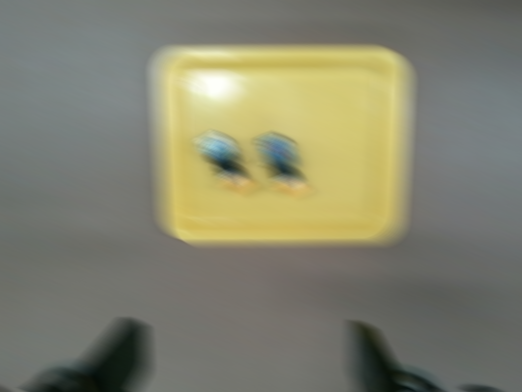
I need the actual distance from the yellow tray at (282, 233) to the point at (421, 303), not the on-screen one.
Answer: I'd say 248 mm.
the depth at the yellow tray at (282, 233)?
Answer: Roughly 511 mm from the viewpoint.
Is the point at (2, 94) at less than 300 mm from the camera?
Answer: nope
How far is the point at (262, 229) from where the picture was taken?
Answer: About 521 mm.
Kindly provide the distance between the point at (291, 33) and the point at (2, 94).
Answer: I'd say 420 mm.
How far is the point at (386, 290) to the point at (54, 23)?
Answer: 615 mm or so.
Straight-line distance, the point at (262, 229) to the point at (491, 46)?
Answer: ~410 mm
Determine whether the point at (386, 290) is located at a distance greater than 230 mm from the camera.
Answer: yep
